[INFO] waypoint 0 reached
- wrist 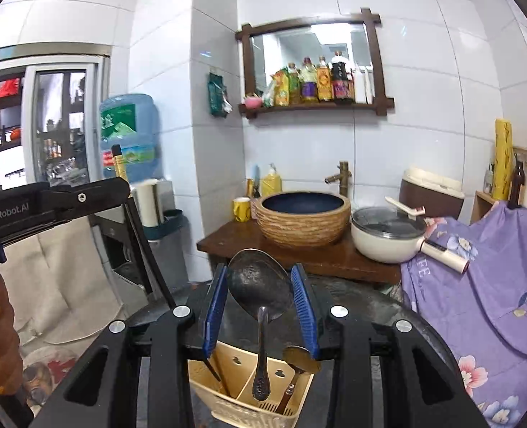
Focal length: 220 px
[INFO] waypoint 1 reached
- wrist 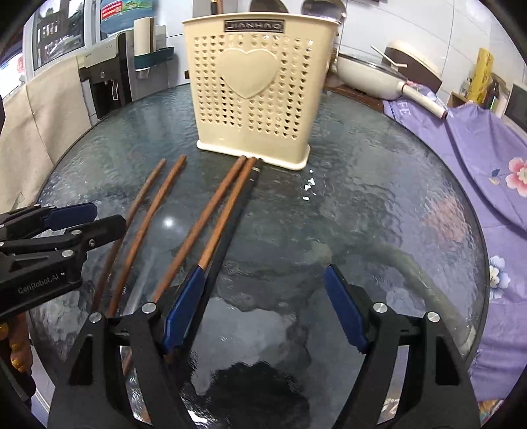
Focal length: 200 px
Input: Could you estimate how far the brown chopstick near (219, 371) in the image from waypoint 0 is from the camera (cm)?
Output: 25.5
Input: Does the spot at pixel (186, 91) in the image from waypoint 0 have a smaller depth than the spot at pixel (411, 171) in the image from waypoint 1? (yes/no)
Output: No.
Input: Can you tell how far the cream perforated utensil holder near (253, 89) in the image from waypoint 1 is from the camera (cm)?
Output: 15.9
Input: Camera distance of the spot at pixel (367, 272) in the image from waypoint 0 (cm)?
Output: 62.6
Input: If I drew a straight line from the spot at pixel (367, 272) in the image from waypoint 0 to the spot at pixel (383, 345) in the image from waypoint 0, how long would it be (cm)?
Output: 64.8
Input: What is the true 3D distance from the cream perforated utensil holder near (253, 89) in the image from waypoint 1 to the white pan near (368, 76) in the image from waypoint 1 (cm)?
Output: 59.2
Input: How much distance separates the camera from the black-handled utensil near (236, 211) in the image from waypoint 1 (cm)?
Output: 17.0
